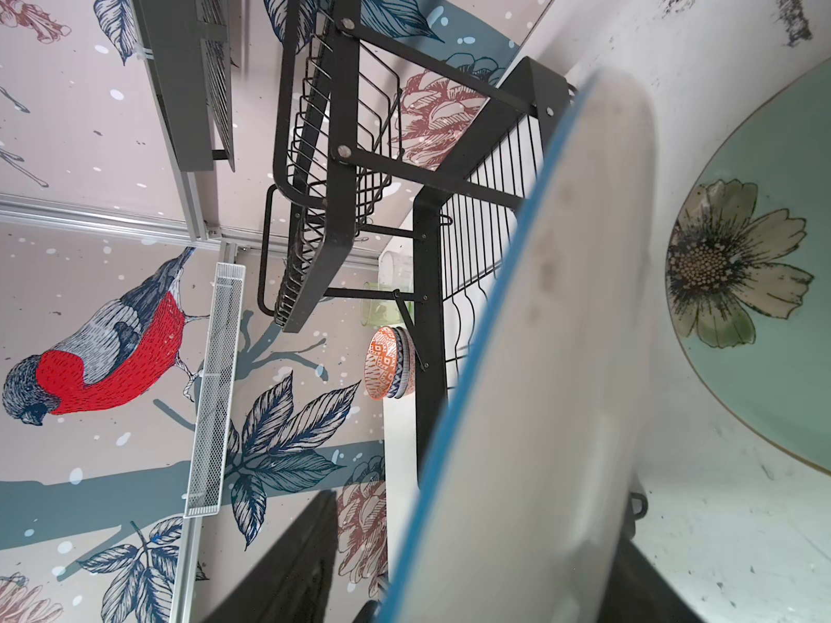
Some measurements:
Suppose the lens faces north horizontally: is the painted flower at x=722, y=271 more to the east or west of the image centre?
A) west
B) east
B
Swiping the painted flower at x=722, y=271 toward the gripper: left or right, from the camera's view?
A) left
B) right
A
